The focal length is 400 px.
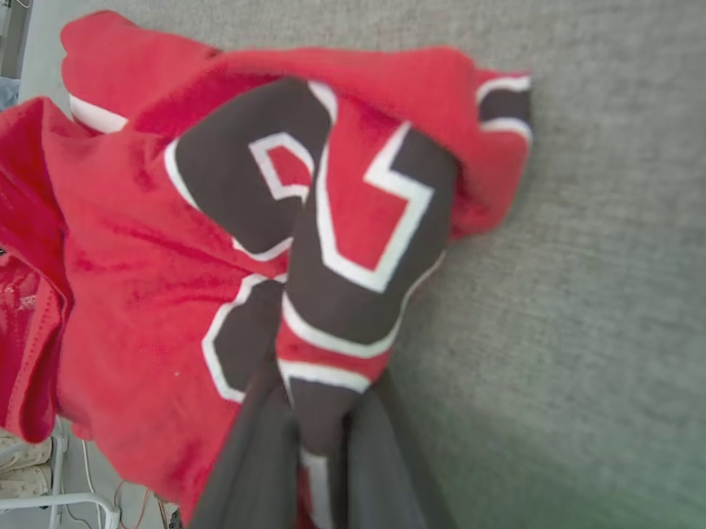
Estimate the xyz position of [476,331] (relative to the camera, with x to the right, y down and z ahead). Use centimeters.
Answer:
(2.2, 1.2, 7.6)

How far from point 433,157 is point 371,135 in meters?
0.010

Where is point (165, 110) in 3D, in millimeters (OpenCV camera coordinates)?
(-52, -43, 105)

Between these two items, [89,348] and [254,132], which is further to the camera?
[89,348]

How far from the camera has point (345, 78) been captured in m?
0.066

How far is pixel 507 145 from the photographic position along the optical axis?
0.208 feet

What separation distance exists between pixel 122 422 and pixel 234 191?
8.1 centimetres

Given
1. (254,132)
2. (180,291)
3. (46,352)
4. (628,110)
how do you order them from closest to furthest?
(628,110) → (254,132) → (180,291) → (46,352)

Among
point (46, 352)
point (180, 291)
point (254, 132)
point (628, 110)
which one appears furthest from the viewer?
point (46, 352)

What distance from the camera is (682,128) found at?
5.6 cm

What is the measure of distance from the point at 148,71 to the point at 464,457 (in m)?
0.140

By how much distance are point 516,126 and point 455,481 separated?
0.065 metres

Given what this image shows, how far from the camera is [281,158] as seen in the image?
85mm

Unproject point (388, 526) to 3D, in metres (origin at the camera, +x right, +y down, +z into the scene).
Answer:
(0.005, 0.036, 0.056)

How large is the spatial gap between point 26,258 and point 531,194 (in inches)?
6.53

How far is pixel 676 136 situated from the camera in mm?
56

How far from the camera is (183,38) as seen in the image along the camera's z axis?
0.119 m

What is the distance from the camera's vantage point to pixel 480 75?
67 mm

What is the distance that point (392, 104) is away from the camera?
0.206 feet

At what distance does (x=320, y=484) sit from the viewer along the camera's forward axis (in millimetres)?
66

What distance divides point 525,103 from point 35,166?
0.547 ft

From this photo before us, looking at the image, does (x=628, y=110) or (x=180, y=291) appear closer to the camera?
(x=628, y=110)

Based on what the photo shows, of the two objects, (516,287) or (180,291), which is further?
(180,291)
